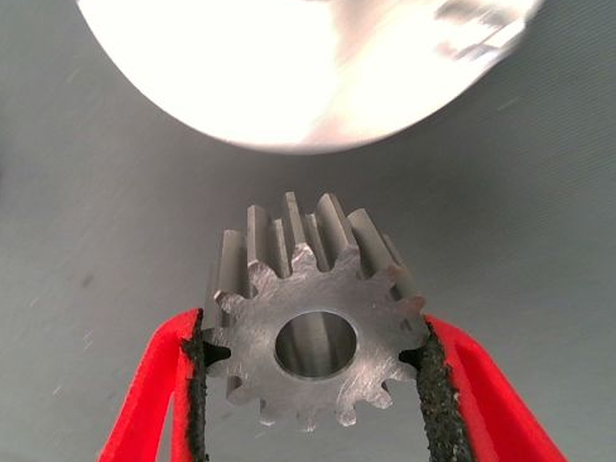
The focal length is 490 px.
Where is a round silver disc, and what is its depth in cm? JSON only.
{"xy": [231, 81], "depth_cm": 14.3}
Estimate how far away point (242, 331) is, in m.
0.087
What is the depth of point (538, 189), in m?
0.161
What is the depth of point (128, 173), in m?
0.161
